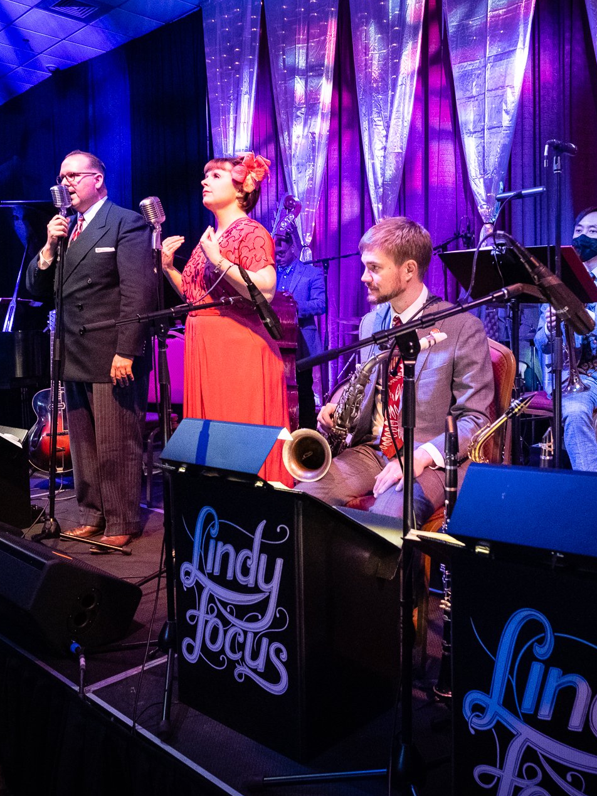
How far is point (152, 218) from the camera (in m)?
3.002
